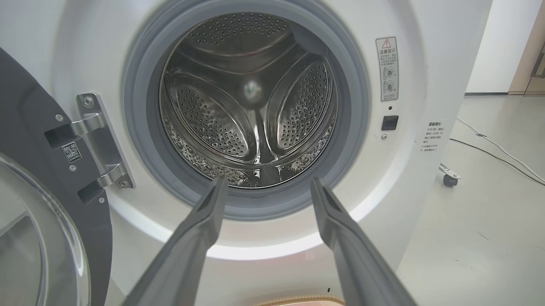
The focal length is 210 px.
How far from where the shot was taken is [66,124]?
225 mm

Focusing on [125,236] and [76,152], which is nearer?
[76,152]

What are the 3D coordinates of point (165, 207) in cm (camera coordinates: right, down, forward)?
(-18.3, 7.5, 34.7)

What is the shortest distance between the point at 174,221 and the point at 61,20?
1.004 ft

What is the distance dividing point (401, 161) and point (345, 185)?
93 millimetres

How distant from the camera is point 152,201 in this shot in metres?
0.338

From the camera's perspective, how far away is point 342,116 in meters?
0.307

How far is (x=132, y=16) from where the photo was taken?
8.73 inches

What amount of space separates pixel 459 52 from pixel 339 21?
160 mm

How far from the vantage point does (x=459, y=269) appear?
0.609 metres

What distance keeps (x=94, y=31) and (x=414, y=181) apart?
1.619 ft

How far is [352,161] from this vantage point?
334 mm

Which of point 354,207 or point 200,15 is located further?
point 354,207

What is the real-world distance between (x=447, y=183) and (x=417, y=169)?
34.52 inches

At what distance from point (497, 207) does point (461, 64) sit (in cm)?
95.0

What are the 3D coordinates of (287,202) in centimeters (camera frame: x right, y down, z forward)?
(2.6, 7.2, 37.5)

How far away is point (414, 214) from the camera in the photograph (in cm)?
37.3

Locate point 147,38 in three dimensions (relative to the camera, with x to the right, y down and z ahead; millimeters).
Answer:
(-147, -146, 233)

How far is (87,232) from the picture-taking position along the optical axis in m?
0.243

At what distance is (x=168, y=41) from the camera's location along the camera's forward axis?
0.239m
